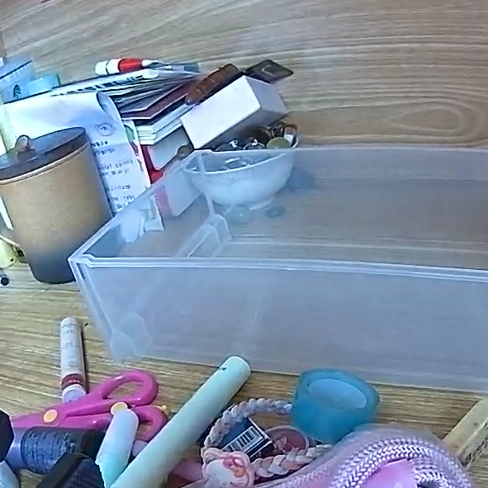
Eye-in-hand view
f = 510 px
**A guess about which side of the brown mug at <47, 181> the teal tape roll at <332, 401> is on turned out correct. Which side was guessed, left or right?**
Right

**To line the teal tape roll at <332, 401> up vertically with the brown mug at <47, 181> in the picture, must the teal tape roll at <332, 401> slide to the right?**
No

**When sorting by increasing size, is it an error if the brown mug at <47, 181> comes earlier than the teal tape roll at <332, 401>?**
Yes

